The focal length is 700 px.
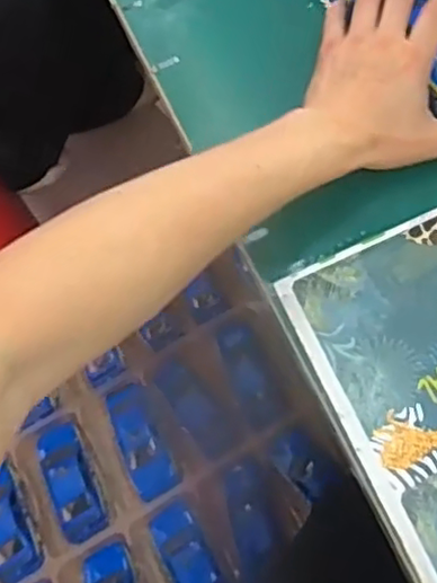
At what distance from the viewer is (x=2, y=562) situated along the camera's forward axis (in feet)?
2.841

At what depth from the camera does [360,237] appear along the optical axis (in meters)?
0.474

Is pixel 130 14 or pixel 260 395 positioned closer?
pixel 130 14

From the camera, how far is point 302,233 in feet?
1.570

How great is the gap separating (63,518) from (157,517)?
0.102m

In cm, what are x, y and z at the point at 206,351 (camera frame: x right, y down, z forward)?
(-1.2, 7.1, 93.3)

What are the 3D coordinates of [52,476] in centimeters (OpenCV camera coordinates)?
(-18.5, 20.3, 89.7)

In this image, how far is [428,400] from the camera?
431mm

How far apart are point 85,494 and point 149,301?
55.5cm

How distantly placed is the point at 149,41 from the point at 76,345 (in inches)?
11.67

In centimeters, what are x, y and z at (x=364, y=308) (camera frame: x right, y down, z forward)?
(9.5, 1.0, 45.5)

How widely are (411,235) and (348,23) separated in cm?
16.8

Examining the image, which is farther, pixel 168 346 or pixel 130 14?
pixel 168 346

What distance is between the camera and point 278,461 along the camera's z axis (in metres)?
0.866

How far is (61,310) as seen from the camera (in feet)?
1.134

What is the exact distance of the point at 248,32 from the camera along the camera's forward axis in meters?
0.563

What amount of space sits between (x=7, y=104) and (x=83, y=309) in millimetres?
581

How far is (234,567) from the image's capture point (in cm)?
82.1

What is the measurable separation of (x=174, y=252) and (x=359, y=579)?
0.357 metres

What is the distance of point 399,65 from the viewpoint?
460 millimetres

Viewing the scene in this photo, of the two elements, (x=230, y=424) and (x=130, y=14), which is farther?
(x=230, y=424)
